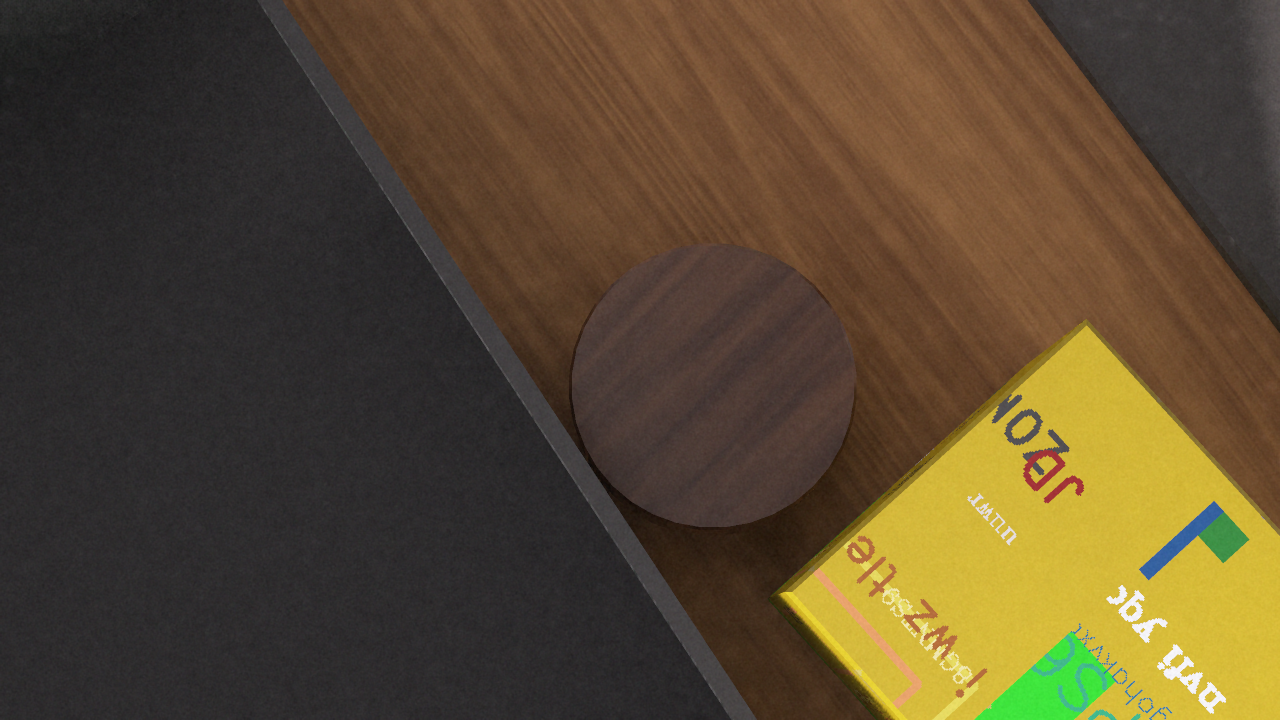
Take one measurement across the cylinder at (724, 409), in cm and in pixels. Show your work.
Real size ~ 5.0 cm
Edge pixels: (641, 262), (784, 513)
Size in pixels = sqrt((784 - 641)**2 + (513 - 262)**2) = 289 px
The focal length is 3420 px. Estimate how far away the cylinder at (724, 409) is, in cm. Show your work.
Distance = focal length * real size / size in pixels = 3420 * 5.0 / 289 = 59.2 cm
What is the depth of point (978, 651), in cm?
52.9
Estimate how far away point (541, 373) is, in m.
0.63
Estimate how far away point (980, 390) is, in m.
0.62
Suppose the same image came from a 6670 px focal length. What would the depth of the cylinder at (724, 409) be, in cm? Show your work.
Distance = focal length * real size / size in pixels = 6670 * 5.0 / 289 = 115.4 cm
